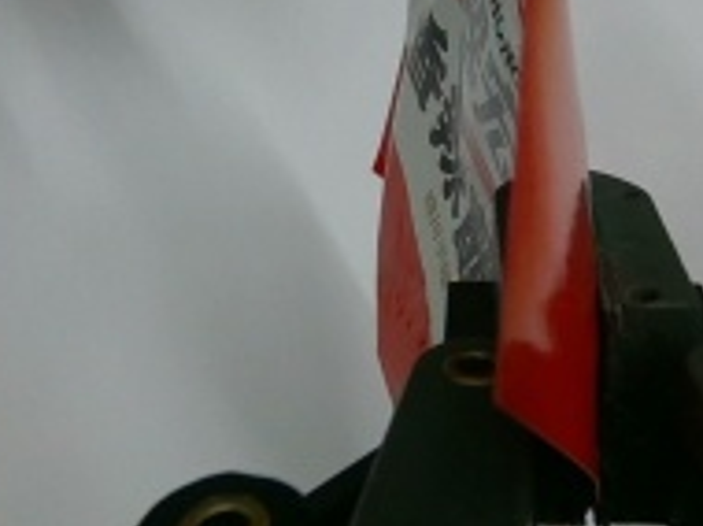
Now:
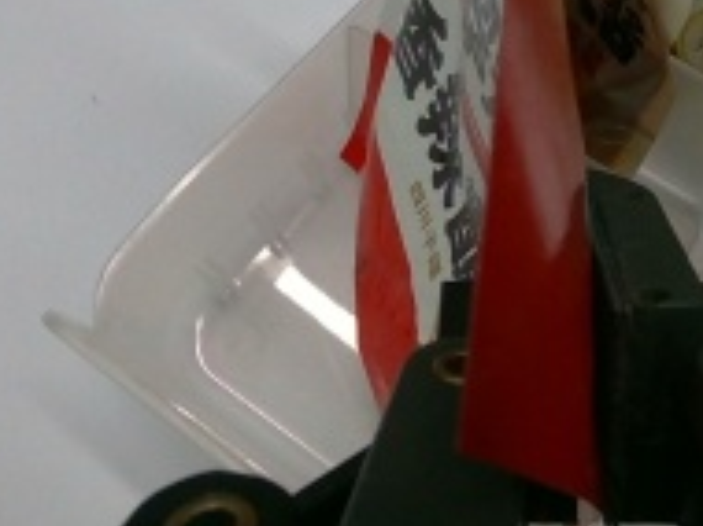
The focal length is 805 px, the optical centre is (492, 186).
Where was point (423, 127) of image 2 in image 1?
moved
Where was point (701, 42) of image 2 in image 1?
out of view
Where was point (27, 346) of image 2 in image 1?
out of view
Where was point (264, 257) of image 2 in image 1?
out of view
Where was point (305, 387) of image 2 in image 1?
out of view
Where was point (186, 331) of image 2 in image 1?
out of view
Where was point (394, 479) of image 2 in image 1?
on the gripper
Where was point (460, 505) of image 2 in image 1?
on the gripper
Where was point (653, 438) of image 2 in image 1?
on the gripper
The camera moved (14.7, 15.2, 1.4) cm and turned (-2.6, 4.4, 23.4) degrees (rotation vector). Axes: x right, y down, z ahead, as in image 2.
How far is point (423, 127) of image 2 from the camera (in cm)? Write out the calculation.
Same point in image 1: it moved, so can't triangulate
Estimated depth ≈ 16.5 cm
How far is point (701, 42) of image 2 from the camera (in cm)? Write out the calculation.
Same point in image 1: out of view, so can't triangulate
Estimated depth ≈ 26.5 cm
